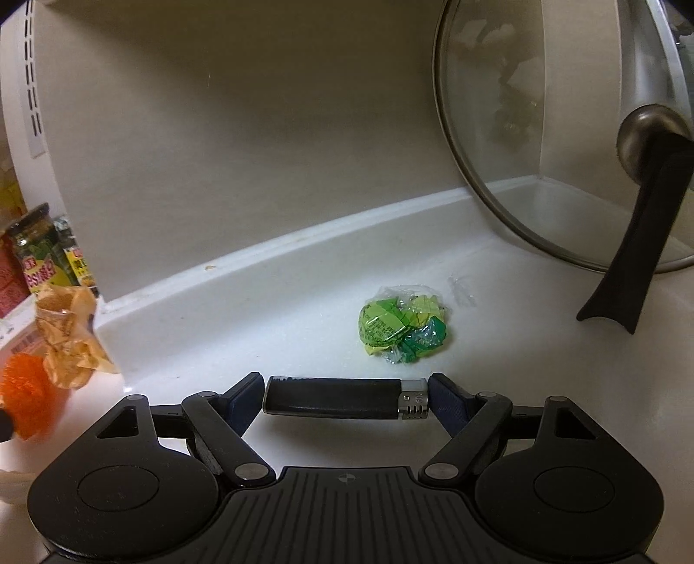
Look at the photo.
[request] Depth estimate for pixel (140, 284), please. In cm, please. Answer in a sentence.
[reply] The depth of pixel (140, 284) is 17.9 centimeters.
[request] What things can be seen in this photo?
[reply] A black gripper, a black lighter, a crumpled green wrapper, a glass lid, some jars, a crumpled brown wrapper and an orange item are in view on or near a white counter.
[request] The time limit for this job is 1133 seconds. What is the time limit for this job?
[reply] The time limit is 1133 seconds.
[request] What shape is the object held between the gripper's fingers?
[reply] Long and roughly rectangular
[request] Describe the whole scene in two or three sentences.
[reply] A black gripper holds a black lighter with a metal end above a white counter. Behind it lies a crumpled green wrapper, and a glass lid with a black handle stands on the right. Jars, a crumpled brown wrapper and something bright orange are at the left edge.
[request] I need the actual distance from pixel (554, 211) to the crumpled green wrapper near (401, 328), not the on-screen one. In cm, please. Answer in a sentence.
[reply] From pixel (554, 211) to the crumpled green wrapper near (401, 328) it is 27.0 centimeters.
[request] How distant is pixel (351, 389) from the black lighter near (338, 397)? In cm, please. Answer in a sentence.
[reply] The actual distance between the black lighter near (338, 397) and pixel (351, 389) is close to 0.7 centimeters.
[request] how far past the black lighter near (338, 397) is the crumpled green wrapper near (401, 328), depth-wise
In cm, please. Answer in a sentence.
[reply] Relative to the camera, the crumpled green wrapper near (401, 328) is deeper than the black lighter near (338, 397) by 4.3 centimeters.
